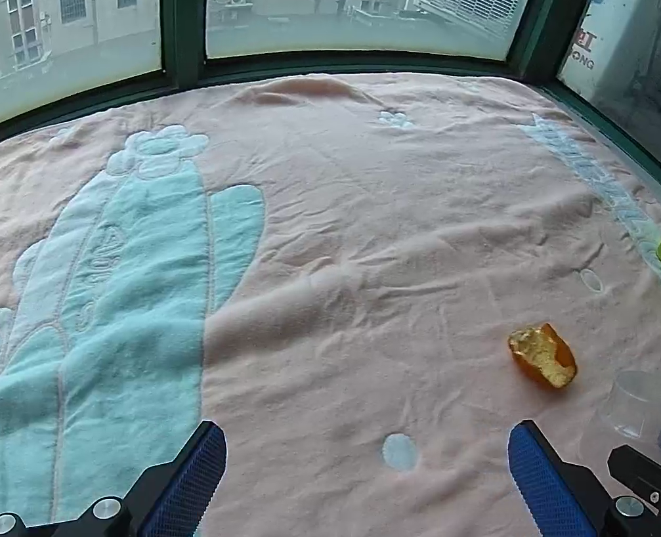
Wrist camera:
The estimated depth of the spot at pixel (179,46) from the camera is 16 inches.
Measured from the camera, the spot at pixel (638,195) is 17 inches away.
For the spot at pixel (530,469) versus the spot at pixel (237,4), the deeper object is the spot at pixel (237,4).
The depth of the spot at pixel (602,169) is 18 inches.
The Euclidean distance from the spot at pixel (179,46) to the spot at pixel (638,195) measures 24 inches.
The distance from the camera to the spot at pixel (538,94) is 23 inches.
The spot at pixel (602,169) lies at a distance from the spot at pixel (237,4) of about 21 inches.
